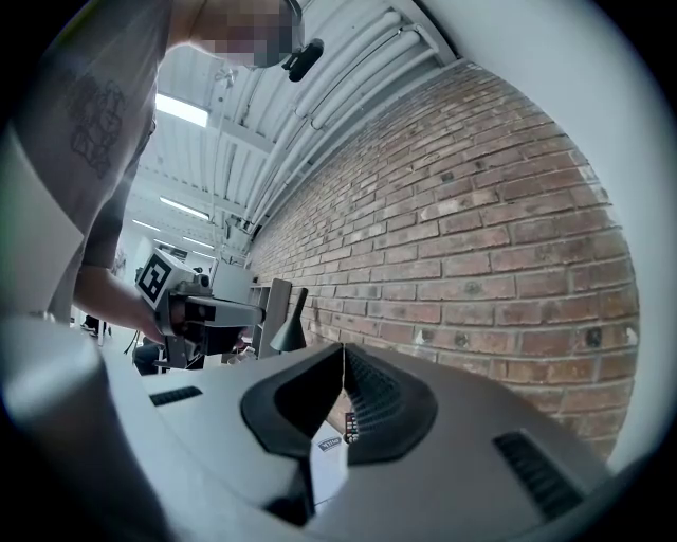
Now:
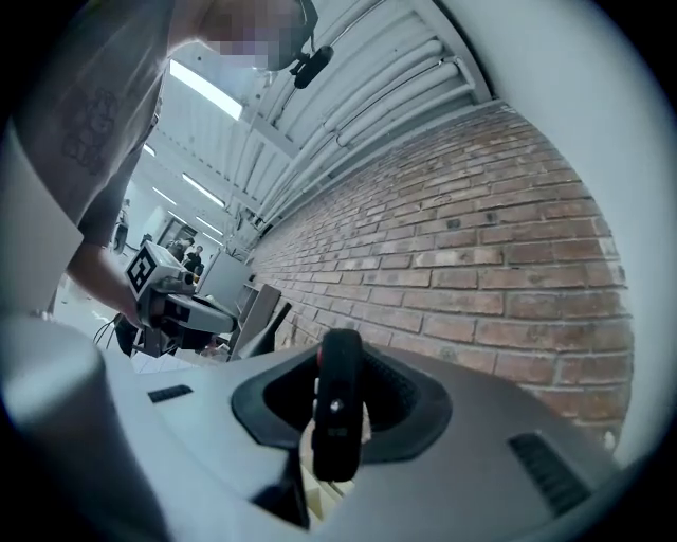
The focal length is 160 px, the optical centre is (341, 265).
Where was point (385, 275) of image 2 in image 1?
[395, 236]
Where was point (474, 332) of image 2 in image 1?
[490, 264]
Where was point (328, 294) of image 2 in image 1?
[342, 269]
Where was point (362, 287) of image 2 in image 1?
[375, 253]
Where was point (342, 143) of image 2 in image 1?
[317, 126]
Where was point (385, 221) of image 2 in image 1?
[381, 189]
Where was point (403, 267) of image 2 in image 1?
[410, 224]
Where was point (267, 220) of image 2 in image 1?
[255, 221]
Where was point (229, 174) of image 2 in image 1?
[206, 185]
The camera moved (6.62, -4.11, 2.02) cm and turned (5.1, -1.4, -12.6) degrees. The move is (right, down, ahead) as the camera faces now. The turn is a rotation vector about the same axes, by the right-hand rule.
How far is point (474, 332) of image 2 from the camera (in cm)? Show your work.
Same point in image 1: (490, 264)
Lens distortion: too large to triangulate
Estimated depth ≈ 25.5 cm
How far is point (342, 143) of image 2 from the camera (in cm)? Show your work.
Same point in image 1: (317, 126)
Lens distortion: too large to triangulate
Estimated depth ≈ 111.6 cm
